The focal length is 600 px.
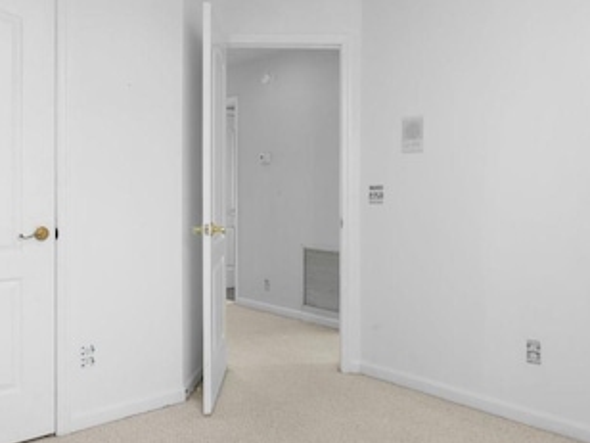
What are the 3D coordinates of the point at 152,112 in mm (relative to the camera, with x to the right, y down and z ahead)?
(-750, -587, 3293)

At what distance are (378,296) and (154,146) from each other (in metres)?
1.65

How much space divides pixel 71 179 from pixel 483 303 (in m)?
2.22

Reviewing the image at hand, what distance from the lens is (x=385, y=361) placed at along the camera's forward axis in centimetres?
381

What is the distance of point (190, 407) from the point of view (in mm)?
3373

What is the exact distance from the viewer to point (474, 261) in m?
3.29

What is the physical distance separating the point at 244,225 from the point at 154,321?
3.02 metres

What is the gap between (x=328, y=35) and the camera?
3877 millimetres

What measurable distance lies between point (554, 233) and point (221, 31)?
2.37m

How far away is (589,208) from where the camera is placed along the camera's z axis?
2768 millimetres

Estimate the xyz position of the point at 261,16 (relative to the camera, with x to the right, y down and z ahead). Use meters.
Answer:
(-0.20, -1.32, 3.89)

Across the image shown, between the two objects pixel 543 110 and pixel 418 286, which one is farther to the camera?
pixel 418 286

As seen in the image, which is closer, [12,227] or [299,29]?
[12,227]

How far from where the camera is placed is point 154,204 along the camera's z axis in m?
3.33

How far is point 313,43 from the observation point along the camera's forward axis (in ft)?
12.8

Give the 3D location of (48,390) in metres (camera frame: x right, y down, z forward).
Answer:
(-1.15, 0.80, 3.00)

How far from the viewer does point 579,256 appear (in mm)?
2815

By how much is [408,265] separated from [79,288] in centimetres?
185

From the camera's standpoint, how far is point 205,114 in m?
3.17

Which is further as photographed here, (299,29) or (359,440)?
(299,29)

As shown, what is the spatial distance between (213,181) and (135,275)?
2.17 ft
